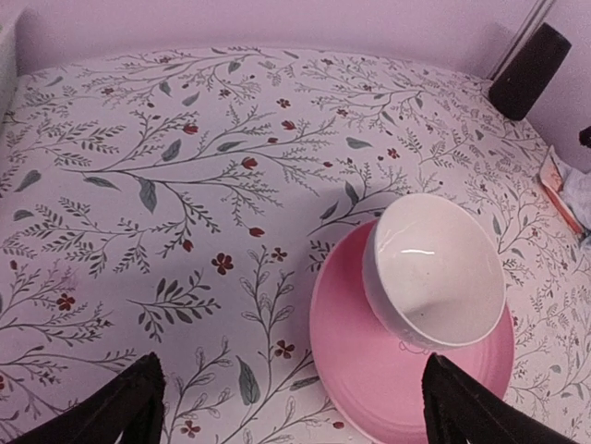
**In order to align with the white floral-patterned table sheet at column 181, row 187, should the arm translate left or right?**
left

**How far does the hand have to reach forward to get level with the white floral-patterned table sheet at column 181, row 187 in cm?**
18.6cm

